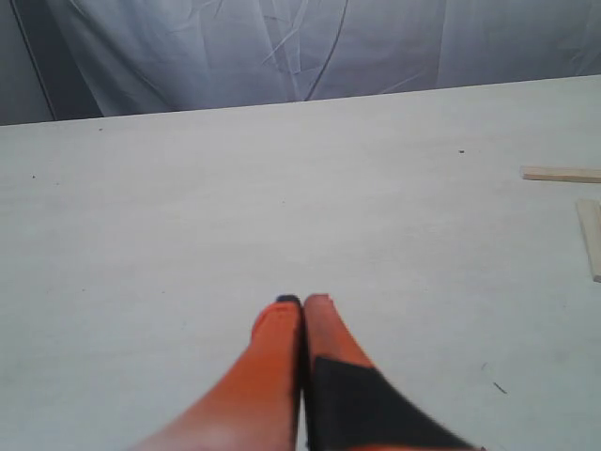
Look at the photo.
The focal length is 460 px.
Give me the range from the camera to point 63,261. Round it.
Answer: 16 in
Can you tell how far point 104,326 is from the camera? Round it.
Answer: 13 in
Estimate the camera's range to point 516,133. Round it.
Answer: 23 in
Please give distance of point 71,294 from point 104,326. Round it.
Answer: 2 in
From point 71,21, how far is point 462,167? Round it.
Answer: 26 in
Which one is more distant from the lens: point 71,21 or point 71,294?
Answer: point 71,21
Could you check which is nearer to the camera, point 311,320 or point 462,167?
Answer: point 311,320
